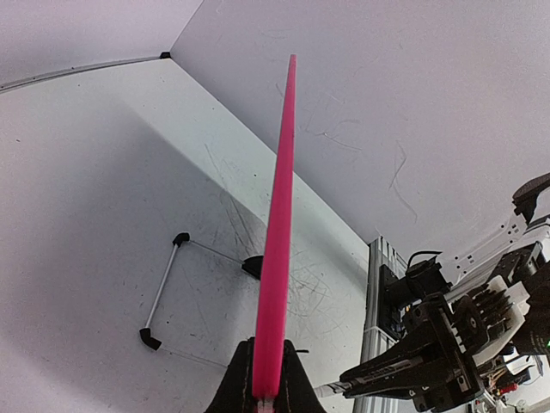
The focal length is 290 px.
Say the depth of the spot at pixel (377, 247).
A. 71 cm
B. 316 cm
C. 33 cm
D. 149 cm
A
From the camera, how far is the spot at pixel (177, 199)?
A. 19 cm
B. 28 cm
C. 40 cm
C
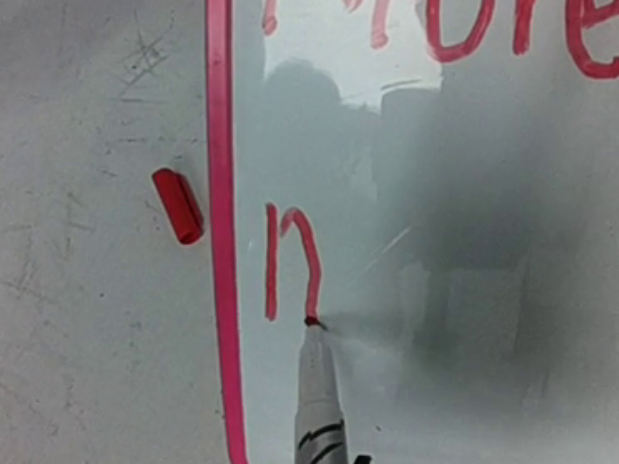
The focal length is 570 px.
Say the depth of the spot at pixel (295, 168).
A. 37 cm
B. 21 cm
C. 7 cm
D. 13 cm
D
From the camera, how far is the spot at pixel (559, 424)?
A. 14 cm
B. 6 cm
A
